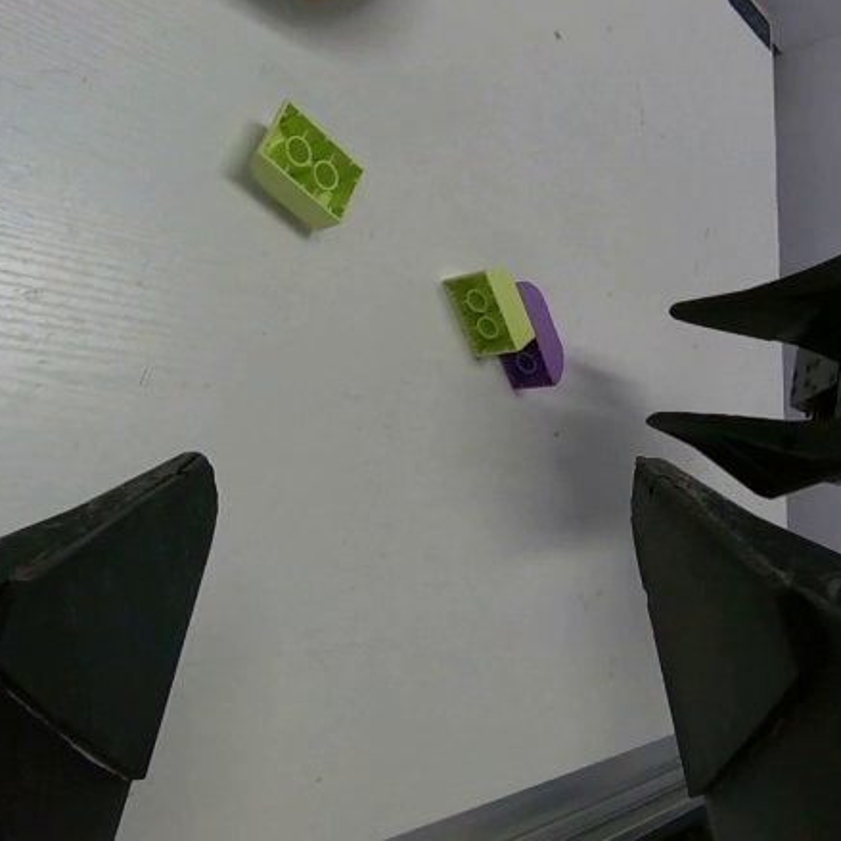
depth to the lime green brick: 330 mm
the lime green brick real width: 45 mm
